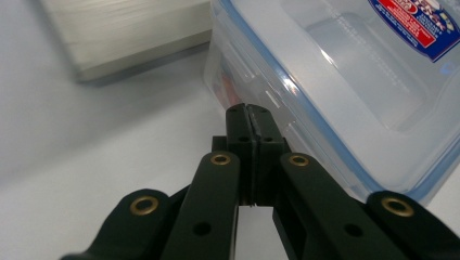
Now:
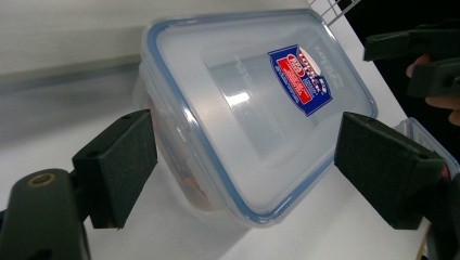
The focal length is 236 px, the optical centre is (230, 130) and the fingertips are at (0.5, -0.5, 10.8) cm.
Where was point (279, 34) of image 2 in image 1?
out of view
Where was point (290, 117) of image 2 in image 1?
[410, 65]
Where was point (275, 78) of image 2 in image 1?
[379, 19]
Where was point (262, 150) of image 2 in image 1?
[379, 108]
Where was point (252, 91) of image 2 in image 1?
[352, 38]
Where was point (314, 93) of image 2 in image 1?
[436, 32]
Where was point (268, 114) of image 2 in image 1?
[380, 63]
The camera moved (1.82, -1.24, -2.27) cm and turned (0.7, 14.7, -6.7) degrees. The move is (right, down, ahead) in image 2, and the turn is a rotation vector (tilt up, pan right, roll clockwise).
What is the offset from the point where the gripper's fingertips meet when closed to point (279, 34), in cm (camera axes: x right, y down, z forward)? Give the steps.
Same point in image 1: out of view, so can't triangulate
Depth by eye ≈ 17.6 cm
Right of the camera = (x - centre x) × depth / focal length = (279 - 230) × 17.6 / 236 = 3.7 cm
Down from the camera = (y - centre y) × depth / focal length = (34 - 130) × 17.6 / 236 = -7.2 cm
Offset = (right, down, depth) - fingertips = (3.7, -7.2, 17.6) - (0.5, -0.5, 10.8) = (3.2, -6.7, 6.8) cm
Between the fingers? no
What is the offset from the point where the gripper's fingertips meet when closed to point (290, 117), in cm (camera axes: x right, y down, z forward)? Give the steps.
Same point in image 1: (410, 65)
Lens distortion: small
With the camera's turn undone = (410, 65) rotated by (-0.7, -14.7, 6.7) degrees = (333, 92)
Parallax in x = 333 - 290 = 43 px
Pixels from centre = 333 - 230 = 103 px
Depth = (focal length × move right - pixels from centre × move ahead) / parallax = (236 × 1.82 - 103 × (-2.27)) / 43 = (429.52 - (-233.81)) / 43 = 663.33 / 43 = 15.4 cm
Right of the camera = (x - centre x) × depth / focal length = (290 - 230) × 15.4 / 236 = 3.9 cm
Down from the camera = (y - centre y) × depth / focal length = (117 - 130) × 15.4 / 236 = -0.8 cm
Offset = (right, down, depth) - fingertips = (3.9, -0.8, 15.4) - (0.5, -0.5, 10.8) = (3.4, -0.3, 4.6) cm
Between the fingers? no
